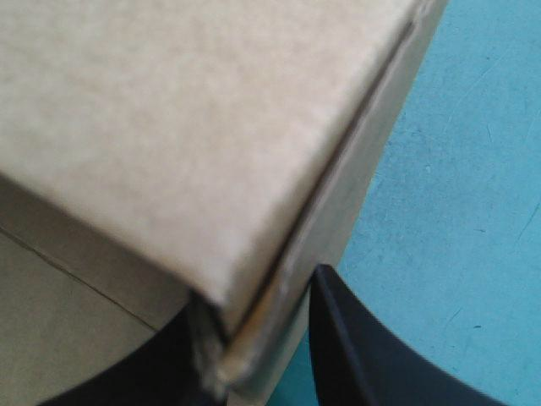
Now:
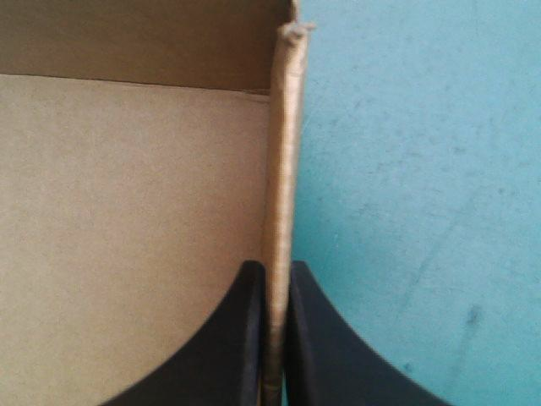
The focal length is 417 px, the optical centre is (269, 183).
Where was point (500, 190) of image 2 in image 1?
out of view
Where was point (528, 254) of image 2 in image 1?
out of view
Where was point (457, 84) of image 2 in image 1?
out of view
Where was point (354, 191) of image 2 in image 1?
out of view
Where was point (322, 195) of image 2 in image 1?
[530, 96]
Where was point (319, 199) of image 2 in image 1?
[528, 98]
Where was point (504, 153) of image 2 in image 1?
out of view
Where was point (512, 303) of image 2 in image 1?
out of view
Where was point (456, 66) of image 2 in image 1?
out of view
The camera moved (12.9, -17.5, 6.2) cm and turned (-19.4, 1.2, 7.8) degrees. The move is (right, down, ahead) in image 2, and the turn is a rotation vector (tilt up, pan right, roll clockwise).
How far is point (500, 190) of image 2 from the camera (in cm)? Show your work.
In image 1: out of view, so can't triangulate
Depth by eye ≈ 17.8 cm
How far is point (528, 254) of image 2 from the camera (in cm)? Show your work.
In image 1: out of view, so can't triangulate
Depth by eye ≈ 17.9 cm
